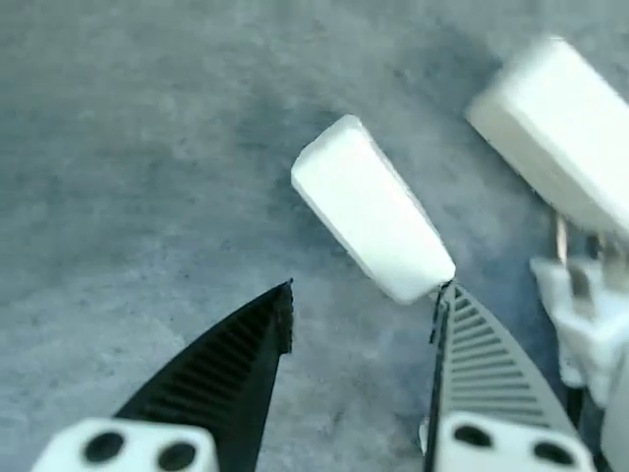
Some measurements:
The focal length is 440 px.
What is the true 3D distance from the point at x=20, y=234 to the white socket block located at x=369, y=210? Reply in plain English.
About 11.5 centimeters, straight-line.
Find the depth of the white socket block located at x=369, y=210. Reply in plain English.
Maybe 12.3 centimeters.
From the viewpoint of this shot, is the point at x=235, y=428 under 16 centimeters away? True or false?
true
